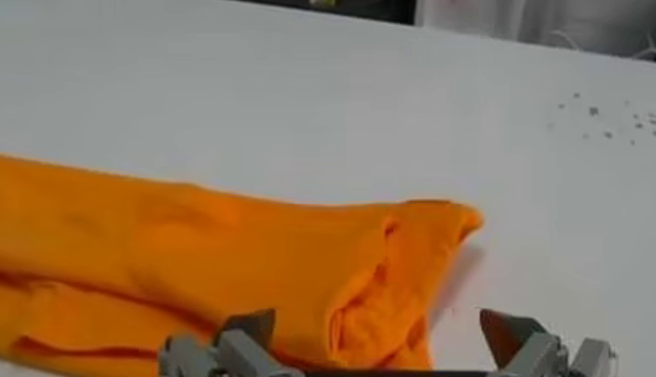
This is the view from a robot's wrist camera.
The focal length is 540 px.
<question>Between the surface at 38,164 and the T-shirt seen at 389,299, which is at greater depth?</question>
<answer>the surface at 38,164</answer>
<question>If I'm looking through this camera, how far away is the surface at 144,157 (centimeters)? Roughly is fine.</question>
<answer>roughly 41 centimeters</answer>
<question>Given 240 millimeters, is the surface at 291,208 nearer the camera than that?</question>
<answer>no</answer>
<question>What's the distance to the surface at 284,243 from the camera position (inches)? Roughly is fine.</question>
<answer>roughly 13 inches</answer>
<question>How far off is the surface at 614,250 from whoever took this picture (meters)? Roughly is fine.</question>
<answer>roughly 0.34 meters</answer>
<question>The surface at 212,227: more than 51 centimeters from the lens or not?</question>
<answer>no</answer>
